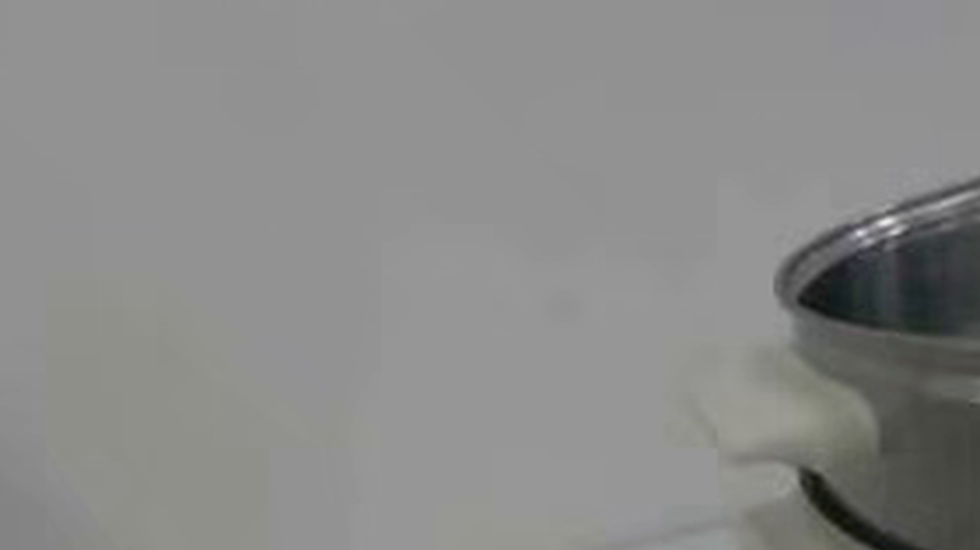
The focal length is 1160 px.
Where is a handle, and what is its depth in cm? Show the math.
Location: (782, 415)
Endpoints: (711, 435), (850, 389)
Size in pixels = √((850 - 711)² + (435 - 389)²) = 146 px
True size ≈ 4.4 cm
Distance from the camera = focal length × true size / size in pixels = 1160 × 4.4 / 146 = 35.0 cm
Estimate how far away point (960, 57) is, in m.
0.663
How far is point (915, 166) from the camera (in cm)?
68.0
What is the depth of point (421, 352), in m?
0.710
